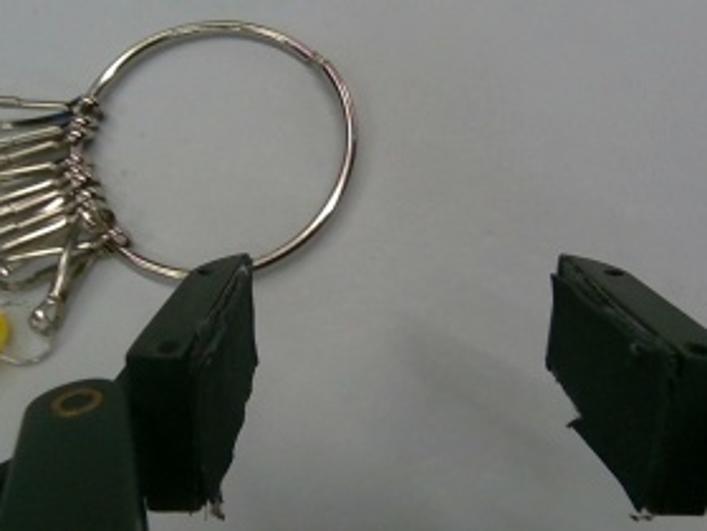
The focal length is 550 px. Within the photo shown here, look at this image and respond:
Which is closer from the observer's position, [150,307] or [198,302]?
[198,302]

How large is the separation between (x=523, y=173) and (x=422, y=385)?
0.07 metres

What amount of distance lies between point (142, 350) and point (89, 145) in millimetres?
127

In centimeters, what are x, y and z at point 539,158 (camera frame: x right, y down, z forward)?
(5.4, -3.2, 16.1)

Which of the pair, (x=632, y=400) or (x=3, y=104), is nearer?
(x=632, y=400)

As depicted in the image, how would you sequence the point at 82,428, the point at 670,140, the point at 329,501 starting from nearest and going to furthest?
the point at 82,428 < the point at 329,501 < the point at 670,140

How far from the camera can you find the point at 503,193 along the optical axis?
0.518 ft

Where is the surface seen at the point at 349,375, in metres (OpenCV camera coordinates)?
(-0.001, 0.029, 0.145)

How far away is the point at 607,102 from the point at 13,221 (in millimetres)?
177

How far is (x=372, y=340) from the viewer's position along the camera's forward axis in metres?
0.15

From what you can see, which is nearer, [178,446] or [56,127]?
[178,446]

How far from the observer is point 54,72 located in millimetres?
181

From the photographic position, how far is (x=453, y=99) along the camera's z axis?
16.8 cm

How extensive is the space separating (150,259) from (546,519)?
12.6cm

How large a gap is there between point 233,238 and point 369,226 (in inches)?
1.56

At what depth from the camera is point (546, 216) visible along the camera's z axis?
0.15 m

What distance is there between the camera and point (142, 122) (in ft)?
0.57

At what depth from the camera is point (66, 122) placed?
16.9cm

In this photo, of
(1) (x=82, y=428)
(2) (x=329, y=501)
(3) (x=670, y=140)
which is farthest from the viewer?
(3) (x=670, y=140)

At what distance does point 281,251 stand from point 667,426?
106mm

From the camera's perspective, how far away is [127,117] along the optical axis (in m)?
0.17

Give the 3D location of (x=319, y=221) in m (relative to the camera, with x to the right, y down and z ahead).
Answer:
(-0.010, -0.012, 0.154)

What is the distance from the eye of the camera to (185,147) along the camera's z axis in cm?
16.9
